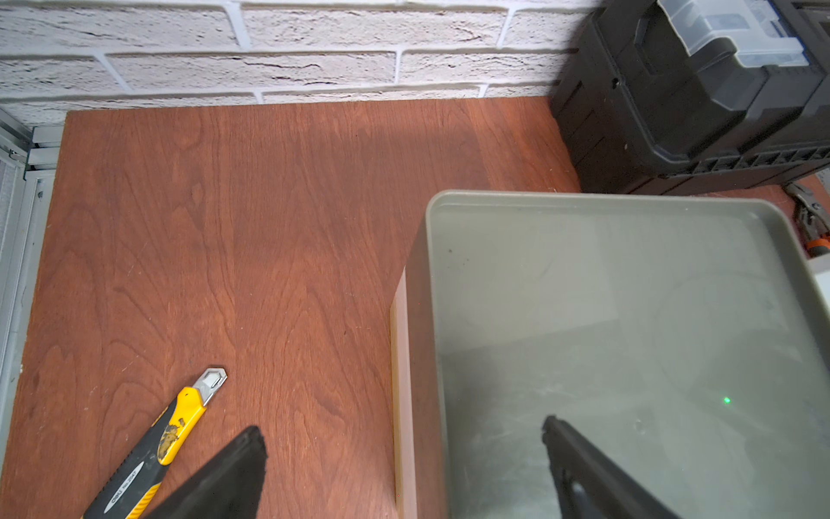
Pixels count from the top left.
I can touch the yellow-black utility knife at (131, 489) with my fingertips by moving 235 millimeters to the left, 179 millimeters down and 77 millimeters forward.
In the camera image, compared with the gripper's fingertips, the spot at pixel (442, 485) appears lower.
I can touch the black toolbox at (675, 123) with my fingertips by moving 268 millimeters to the right, 77 millimeters up and 258 millimeters forward.
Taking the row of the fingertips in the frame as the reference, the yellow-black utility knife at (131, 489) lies below it.
